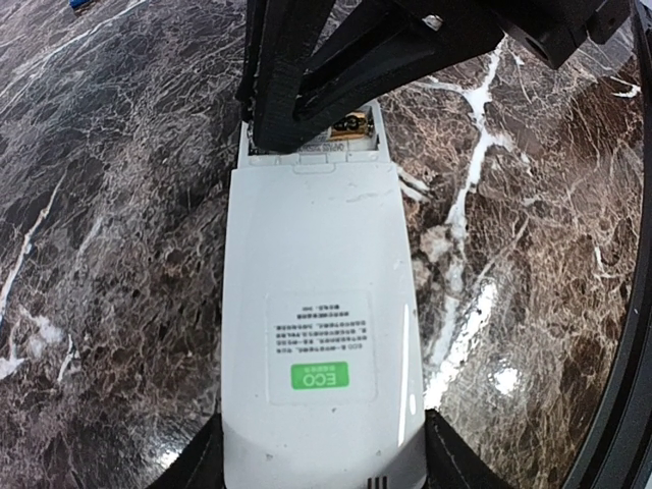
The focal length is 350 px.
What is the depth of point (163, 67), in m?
0.15
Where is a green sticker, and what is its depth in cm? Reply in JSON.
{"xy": [309, 376], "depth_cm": 8.6}
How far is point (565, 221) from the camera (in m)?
0.13
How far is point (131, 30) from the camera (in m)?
0.16
